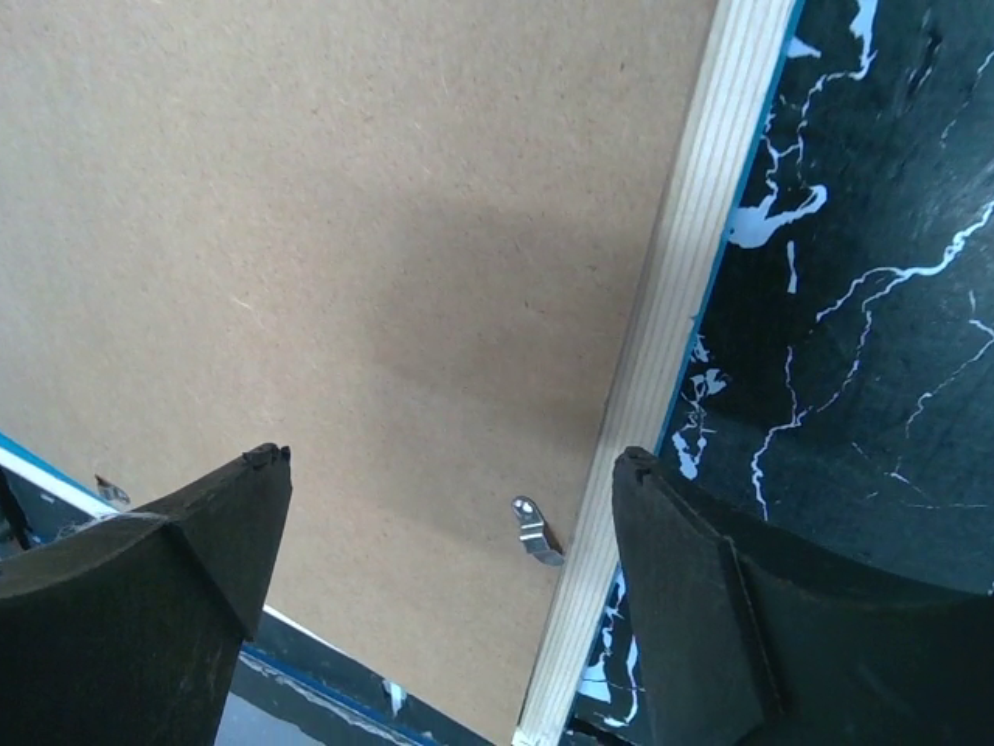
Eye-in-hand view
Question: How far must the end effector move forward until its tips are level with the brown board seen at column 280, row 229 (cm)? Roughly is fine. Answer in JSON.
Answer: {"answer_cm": 6}

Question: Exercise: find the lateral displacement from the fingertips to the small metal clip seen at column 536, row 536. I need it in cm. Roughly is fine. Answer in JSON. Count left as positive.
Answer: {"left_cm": -2}

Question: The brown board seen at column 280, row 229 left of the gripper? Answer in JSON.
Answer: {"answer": true}

